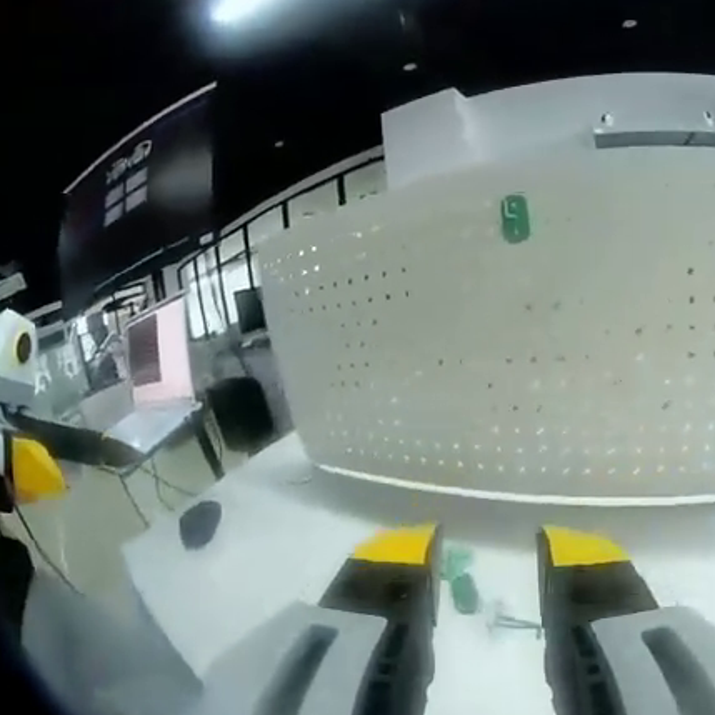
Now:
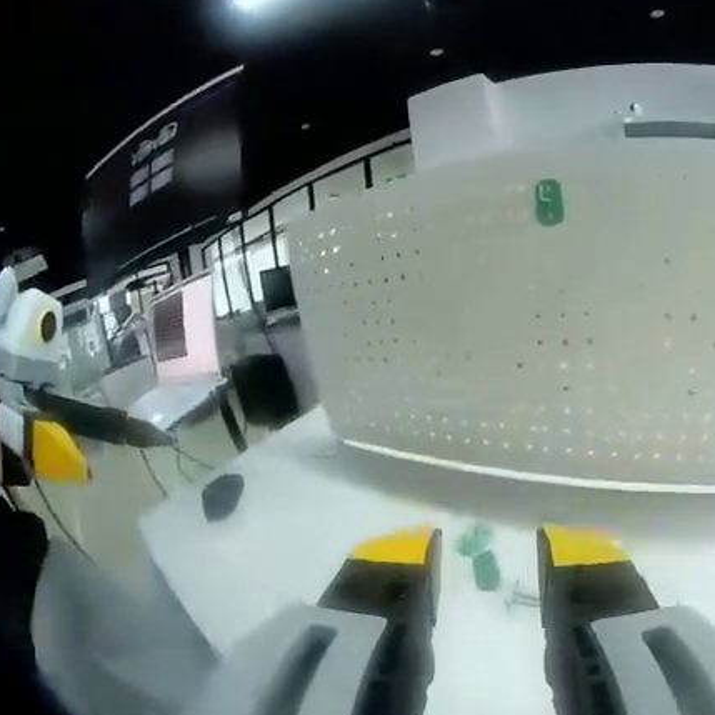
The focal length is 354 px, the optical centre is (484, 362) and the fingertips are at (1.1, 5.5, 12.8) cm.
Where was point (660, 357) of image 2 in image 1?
[636, 369]
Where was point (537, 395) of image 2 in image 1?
[511, 414]
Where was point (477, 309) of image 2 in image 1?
[448, 328]
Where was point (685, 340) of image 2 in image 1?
[661, 351]
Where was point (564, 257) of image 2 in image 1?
[534, 273]
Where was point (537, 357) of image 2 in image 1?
[510, 376]
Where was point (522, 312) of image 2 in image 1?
[494, 330]
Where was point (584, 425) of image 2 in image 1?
[560, 442]
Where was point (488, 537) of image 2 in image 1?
[467, 560]
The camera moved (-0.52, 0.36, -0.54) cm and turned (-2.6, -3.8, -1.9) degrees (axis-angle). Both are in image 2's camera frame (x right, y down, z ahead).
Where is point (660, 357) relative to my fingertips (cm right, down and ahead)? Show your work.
In image 1: (636, 369)
Lens distortion: too large to triangulate
Depth ≈ 31.2 cm
Right of the camera ≈ 17.1 cm
Down from the camera ≈ -0.5 cm
From the fingertips = (right, down, depth) - fingertips = (17.1, -0.5, 31.2) - (1.1, 5.5, 12.8) = (16.0, -6.0, 18.4) cm
If I closed now, would that point be between the fingertips? no
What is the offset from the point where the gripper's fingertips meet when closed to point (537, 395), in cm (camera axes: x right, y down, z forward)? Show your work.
In image 1: (511, 414)
Lens distortion: small
With the camera's turn undone = (511, 414) rotated by (2.6, 3.8, 1.9) degrees = (533, 399)
Parallax in x = 533 - 537 = -4 px, too small to triangulate
Depth ≈ 38.0 cm
Right of the camera = (x - centre x) × depth / focal length = (537 - 484) × 38.0 / 354 = 5.7 cm
Down from the camera = (y - centre y) × depth / focal length = (395 - 362) × 38.0 / 354 = 3.5 cm
From the fingertips = (right, down, depth) - fingertips = (5.7, 3.5, 38.0) - (1.1, 5.5, 12.8) = (4.6, -2.0, 25.2) cm
If I closed now, would that point be between the fingertips? no
